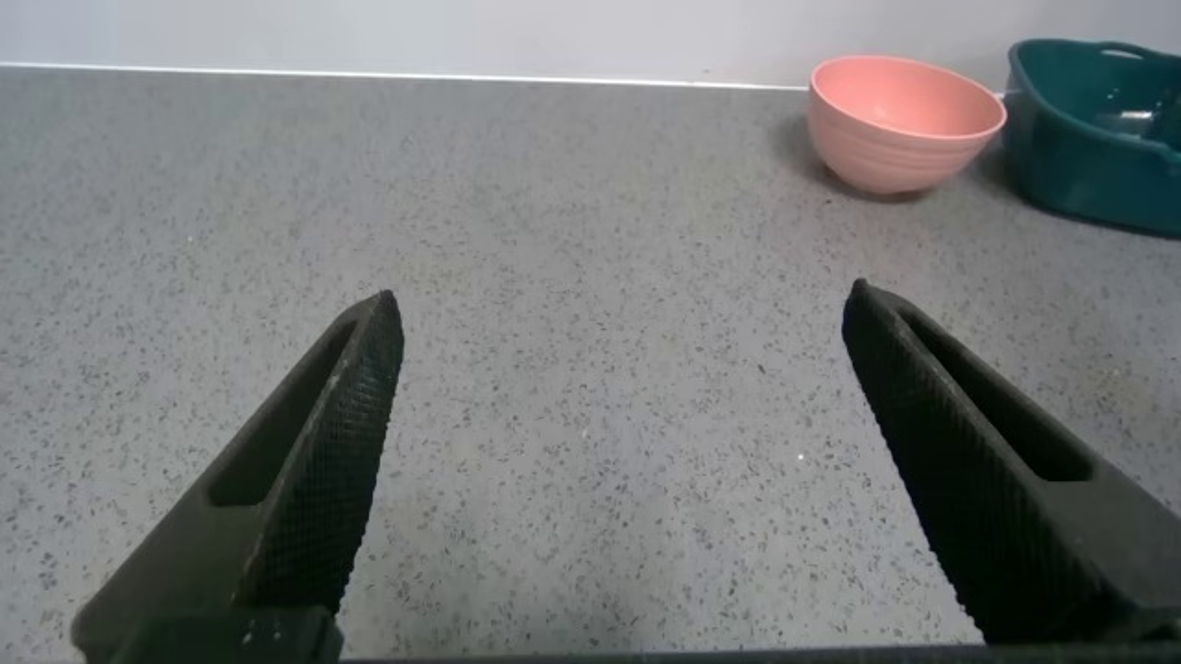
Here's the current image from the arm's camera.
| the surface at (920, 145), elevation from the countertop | 0.063 metres. |
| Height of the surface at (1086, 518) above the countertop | 0.200 metres. |
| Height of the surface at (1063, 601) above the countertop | 0.196 metres. |
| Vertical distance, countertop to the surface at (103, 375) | 0.000 metres. |
